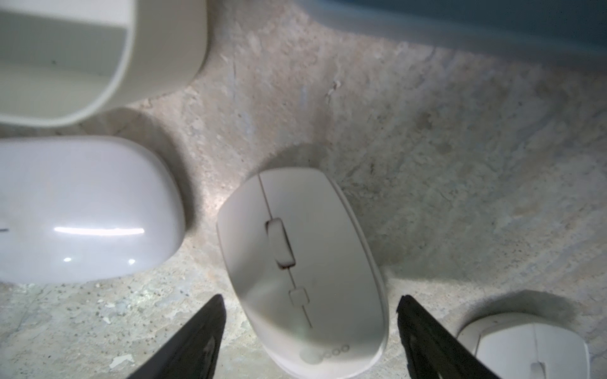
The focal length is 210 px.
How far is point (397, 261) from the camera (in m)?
0.108
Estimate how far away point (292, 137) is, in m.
0.087
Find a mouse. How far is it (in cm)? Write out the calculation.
Position in the image: (93, 220)
Edge pixels: (92, 135), (92, 279)
Size in the image = 279 - 135 = 144 px
True size ≈ 6.0 cm
Depth = focal length * true size / size in the image = 210 * 6.0 / 144 = 8.8 cm
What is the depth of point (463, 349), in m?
0.067
